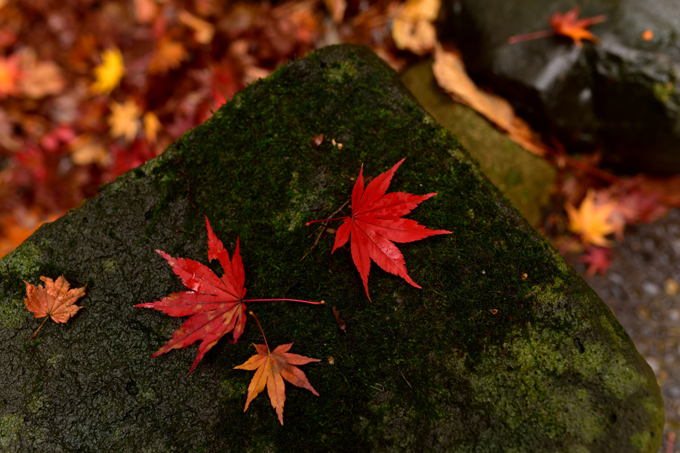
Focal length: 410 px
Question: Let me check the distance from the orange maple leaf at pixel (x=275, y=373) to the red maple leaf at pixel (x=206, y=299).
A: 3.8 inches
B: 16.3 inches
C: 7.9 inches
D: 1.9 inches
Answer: D: 1.9 inches

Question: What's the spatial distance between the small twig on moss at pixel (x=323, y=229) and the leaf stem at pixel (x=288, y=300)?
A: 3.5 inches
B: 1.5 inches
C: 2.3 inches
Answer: B: 1.5 inches

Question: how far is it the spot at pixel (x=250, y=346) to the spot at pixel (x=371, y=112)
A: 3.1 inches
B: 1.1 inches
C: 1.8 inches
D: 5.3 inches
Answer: D: 5.3 inches

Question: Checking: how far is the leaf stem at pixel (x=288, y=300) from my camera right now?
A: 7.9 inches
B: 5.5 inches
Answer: A: 7.9 inches

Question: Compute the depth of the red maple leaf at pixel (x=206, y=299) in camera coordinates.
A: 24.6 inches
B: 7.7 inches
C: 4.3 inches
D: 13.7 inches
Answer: B: 7.7 inches

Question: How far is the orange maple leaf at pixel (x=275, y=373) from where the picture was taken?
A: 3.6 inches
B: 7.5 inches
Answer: B: 7.5 inches

